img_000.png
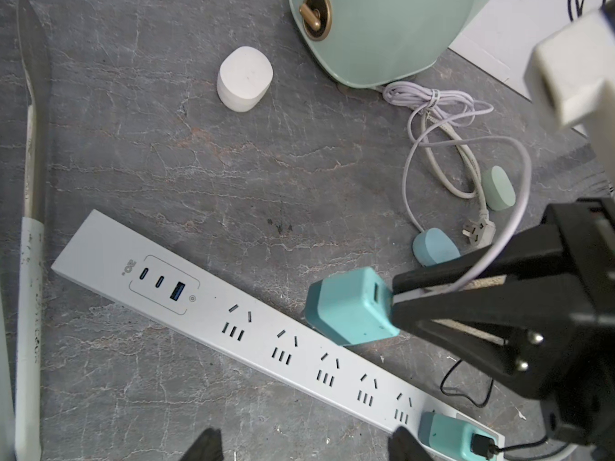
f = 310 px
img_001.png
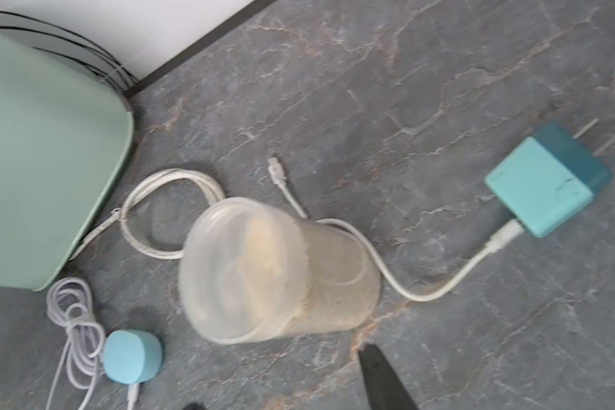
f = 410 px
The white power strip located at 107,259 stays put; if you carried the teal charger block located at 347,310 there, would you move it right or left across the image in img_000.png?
left
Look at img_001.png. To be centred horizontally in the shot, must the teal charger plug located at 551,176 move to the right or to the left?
left
